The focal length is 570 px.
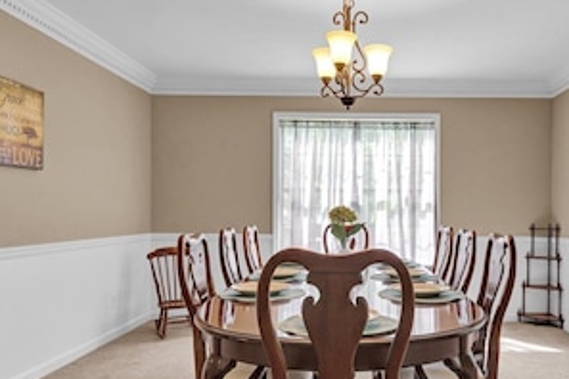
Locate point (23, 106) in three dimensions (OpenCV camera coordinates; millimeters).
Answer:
(-1646, -528, 3981)

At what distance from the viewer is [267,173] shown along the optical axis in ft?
20.0

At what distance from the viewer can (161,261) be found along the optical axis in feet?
18.7

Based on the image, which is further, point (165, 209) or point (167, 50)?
point (165, 209)

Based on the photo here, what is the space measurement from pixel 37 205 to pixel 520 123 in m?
4.52

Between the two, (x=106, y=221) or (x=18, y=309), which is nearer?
(x=18, y=309)

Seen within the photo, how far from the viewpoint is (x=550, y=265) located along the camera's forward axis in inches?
217

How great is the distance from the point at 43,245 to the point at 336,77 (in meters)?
2.34

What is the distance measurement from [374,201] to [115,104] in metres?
2.65

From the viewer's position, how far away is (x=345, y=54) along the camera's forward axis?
3.09m

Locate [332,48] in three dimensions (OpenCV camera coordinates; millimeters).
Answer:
(272, -756, 3125)

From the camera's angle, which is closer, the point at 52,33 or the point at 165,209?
the point at 52,33

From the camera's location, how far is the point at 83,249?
15.5 feet

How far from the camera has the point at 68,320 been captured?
14.7 feet

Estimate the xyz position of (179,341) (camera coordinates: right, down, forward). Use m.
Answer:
(-0.88, 1.31, 5.03)

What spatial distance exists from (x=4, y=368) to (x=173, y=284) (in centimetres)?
209

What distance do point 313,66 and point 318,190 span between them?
1309 mm

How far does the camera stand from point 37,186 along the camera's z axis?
4156 millimetres

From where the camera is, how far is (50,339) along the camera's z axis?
4220 millimetres

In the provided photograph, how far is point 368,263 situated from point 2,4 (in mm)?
3270

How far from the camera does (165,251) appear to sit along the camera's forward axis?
528 cm

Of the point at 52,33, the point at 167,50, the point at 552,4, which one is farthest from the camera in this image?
the point at 167,50

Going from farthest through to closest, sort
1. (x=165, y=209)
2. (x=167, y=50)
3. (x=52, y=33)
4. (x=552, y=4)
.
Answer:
(x=165, y=209), (x=167, y=50), (x=52, y=33), (x=552, y=4)
